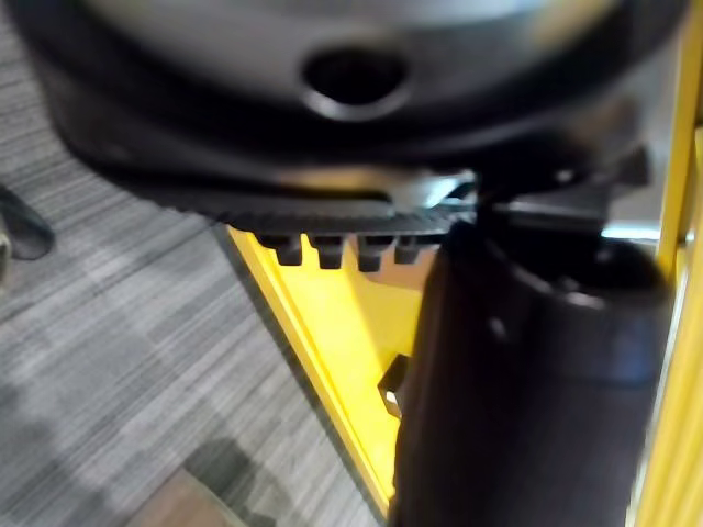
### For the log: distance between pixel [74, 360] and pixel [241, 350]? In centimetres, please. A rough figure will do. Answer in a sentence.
The segment joining pixel [74, 360] and pixel [241, 350] has a length of 32 centimetres.

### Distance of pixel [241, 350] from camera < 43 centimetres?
no

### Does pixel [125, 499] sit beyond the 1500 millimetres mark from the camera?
no

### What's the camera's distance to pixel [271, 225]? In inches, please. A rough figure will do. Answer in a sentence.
In camera coordinates, pixel [271, 225] has a depth of 3 inches.

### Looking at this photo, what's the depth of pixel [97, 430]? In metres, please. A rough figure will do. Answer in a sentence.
Pixel [97, 430] sits 0.61 metres from the camera.

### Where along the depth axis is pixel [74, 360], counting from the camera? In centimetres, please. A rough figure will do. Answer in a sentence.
Pixel [74, 360] appears at a camera distance of 57 centimetres.

